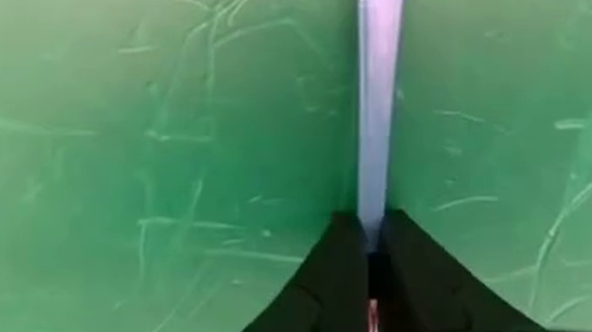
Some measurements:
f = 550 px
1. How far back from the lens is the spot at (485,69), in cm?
9.7cm.
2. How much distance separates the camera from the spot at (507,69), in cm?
9.7cm.
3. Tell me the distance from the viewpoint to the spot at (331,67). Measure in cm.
9.6cm.
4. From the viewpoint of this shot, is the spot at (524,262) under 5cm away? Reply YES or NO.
NO.
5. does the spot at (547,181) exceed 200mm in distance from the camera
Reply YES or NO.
NO.
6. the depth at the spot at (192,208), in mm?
102mm.
